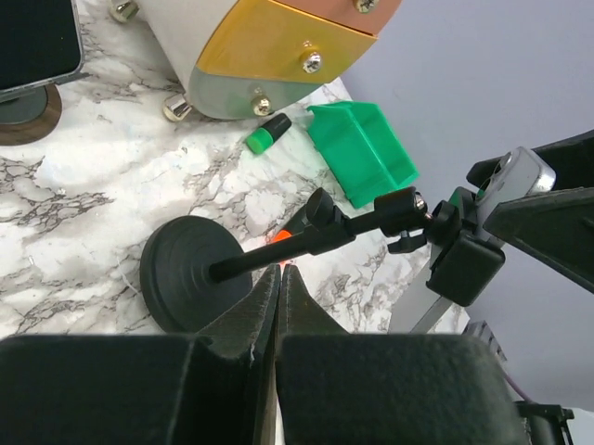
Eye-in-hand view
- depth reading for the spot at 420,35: 674 millimeters
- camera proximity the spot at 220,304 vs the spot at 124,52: the spot at 220,304
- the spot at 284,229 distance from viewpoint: 422 millimeters
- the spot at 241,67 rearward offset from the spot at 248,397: 259 millimeters
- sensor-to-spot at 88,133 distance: 314 millimeters
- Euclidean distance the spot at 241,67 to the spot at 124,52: 151 millimeters
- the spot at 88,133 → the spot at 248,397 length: 325 millimeters
